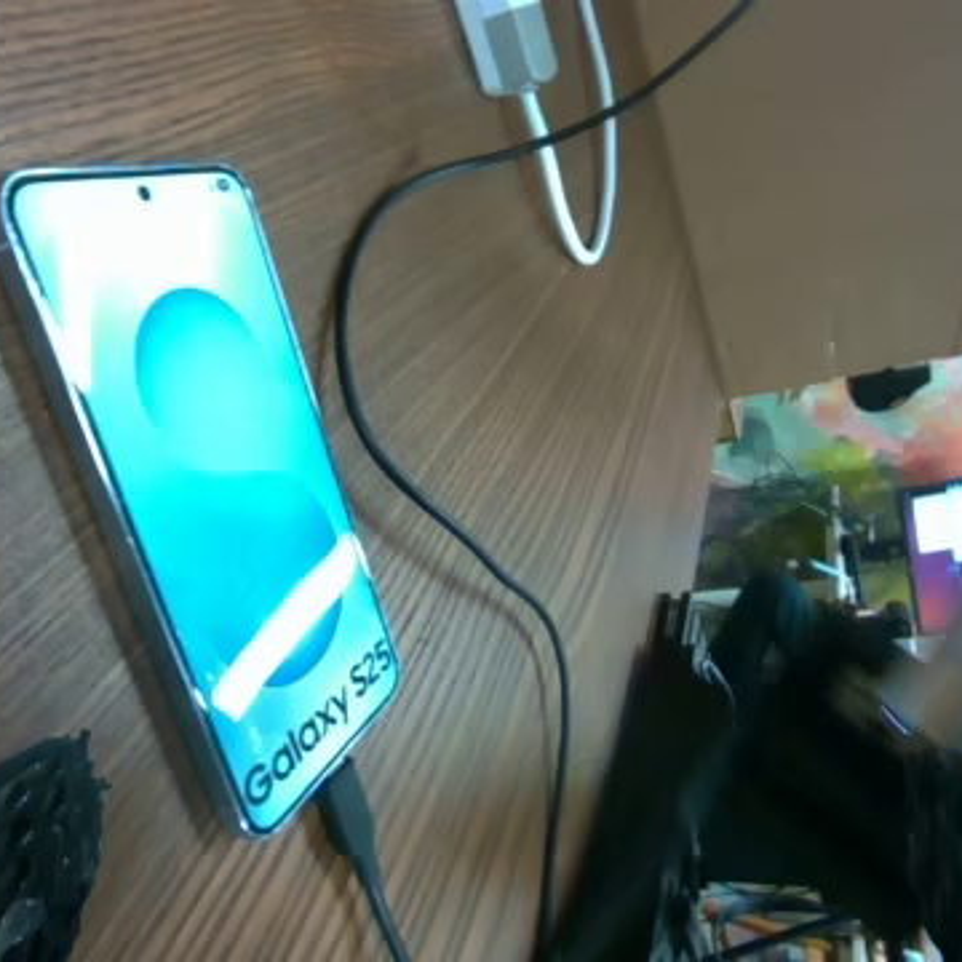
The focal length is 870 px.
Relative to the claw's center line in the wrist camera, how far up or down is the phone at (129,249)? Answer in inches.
1.5 up
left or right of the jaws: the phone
left
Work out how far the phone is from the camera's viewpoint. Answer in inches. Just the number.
6.9
